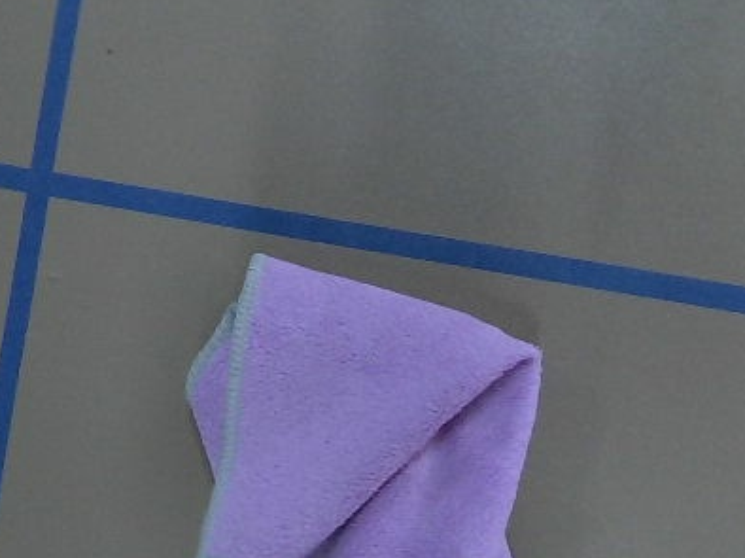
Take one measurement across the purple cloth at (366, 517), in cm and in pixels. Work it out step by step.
Physical span ≈ 11.3 cm
Opposite edges: (205, 521), (508, 515)
Span in pixels = √((508 − 205)² + (521 − 515)²) = 303 px
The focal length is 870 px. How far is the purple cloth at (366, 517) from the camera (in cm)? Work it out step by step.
Distance = focal length × physical span / span in pixels = 870 × 11.3 / 303 = 32.4 cm
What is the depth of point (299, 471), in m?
0.323
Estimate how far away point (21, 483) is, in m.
0.368
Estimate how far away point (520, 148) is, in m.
0.340
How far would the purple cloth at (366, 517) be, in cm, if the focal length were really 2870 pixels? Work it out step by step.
Distance = focal length × physical span / span in pixels = 2870 × 11.3 / 303 = 107.0 cm
